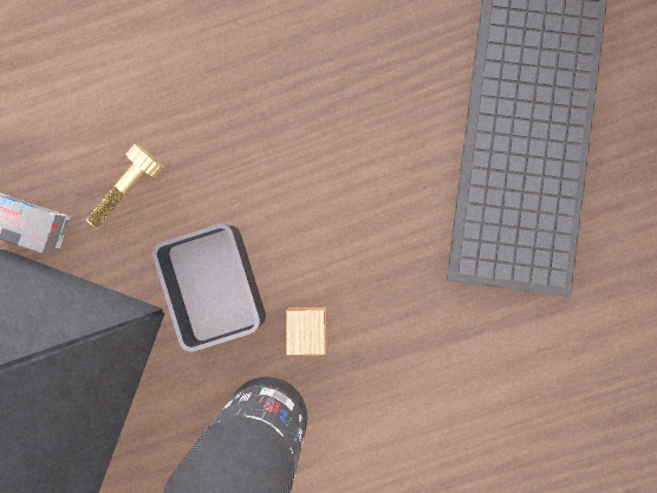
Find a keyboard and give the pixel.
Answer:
[529,122]

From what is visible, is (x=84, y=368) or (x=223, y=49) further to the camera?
(x=223, y=49)

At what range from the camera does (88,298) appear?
597 mm

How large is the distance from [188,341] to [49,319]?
17.9cm

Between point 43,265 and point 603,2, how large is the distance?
0.661m

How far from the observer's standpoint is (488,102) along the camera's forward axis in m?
0.645

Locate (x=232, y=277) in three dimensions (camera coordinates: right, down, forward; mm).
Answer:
(-104, 33, 669)

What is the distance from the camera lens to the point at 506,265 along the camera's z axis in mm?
644

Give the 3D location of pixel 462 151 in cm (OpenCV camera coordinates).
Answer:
(14.5, -10.2, 66.0)

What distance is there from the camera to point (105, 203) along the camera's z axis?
65.0cm

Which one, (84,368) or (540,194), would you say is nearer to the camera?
(84,368)

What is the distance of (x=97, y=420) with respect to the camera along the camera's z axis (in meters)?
0.576

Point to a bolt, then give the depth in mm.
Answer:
(125,182), 649 mm

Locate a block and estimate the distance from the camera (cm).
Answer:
(305, 331), 63.4 cm

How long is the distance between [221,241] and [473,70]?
328 mm

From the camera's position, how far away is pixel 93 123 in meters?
0.677

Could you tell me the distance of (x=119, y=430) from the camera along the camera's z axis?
2.196ft

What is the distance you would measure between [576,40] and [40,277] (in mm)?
598

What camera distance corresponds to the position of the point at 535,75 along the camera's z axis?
646 millimetres

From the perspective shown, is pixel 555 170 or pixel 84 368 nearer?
pixel 84 368
